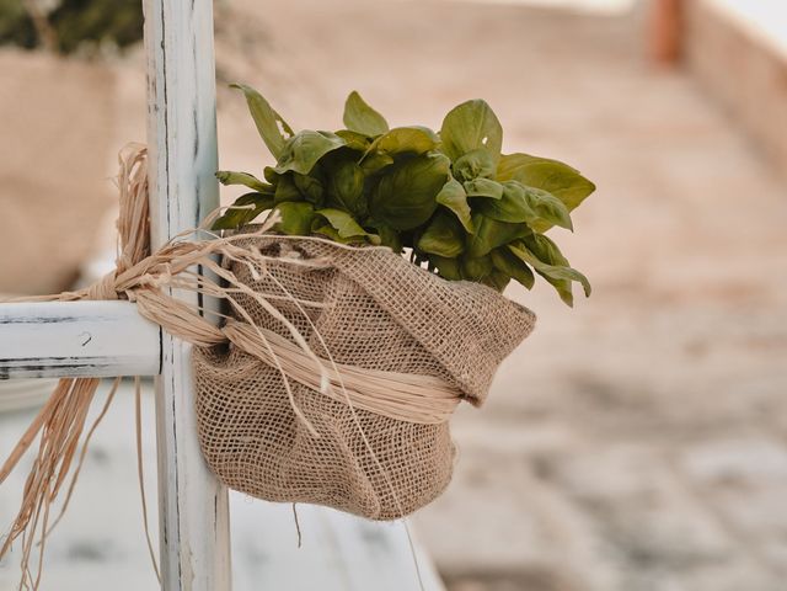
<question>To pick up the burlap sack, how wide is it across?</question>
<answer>140 millimeters</answer>
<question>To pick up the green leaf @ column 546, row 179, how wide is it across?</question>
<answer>32 millimeters</answer>
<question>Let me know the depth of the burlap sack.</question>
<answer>819 millimeters</answer>
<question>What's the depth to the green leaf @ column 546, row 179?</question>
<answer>839 millimeters</answer>
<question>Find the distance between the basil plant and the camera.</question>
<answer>808 millimeters</answer>
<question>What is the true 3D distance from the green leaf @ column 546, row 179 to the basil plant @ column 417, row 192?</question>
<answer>67 millimeters</answer>
